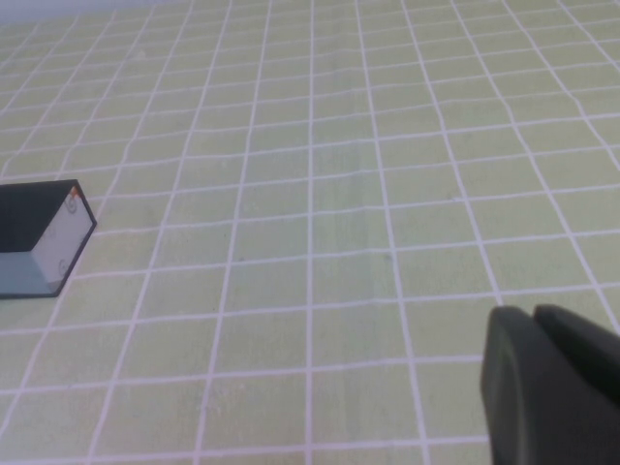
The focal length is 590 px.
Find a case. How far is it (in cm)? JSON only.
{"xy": [45, 237], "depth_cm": 34.7}
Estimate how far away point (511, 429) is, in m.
0.10
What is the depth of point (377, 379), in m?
0.29
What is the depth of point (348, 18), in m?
0.65
